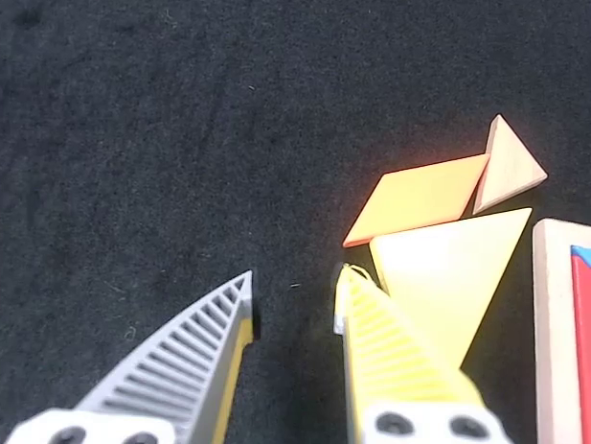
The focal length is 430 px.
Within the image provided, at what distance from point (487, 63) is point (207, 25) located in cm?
13.7

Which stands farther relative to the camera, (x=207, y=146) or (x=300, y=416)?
(x=207, y=146)

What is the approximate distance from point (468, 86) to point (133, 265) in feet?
0.558

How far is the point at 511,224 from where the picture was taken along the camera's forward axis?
0.179 metres

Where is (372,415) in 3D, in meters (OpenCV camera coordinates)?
(0.013, 0.034, 0.078)

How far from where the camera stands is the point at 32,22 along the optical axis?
0.205m

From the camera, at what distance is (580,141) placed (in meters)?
0.201

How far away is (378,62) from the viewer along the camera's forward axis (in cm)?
21.0

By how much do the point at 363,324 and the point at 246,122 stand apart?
11.4 centimetres

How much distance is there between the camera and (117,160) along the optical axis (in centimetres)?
18.3

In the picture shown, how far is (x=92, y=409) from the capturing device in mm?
81

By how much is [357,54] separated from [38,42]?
0.496 feet

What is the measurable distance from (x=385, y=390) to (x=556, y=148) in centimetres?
16.0

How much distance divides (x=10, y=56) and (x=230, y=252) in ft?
0.462

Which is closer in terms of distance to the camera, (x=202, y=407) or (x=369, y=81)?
(x=202, y=407)

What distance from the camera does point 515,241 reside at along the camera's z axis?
177mm

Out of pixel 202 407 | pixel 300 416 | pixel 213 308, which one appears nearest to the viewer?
pixel 202 407

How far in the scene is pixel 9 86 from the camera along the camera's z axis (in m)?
0.192

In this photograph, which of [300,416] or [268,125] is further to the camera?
[268,125]

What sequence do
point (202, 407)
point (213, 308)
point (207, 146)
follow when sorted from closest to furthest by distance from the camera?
point (202, 407) → point (213, 308) → point (207, 146)

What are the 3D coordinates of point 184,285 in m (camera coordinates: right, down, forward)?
(-0.043, 0.024, 0.167)

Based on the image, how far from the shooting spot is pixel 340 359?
16.1cm

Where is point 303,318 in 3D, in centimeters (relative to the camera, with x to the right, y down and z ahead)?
(0.3, 3.7, 16.5)
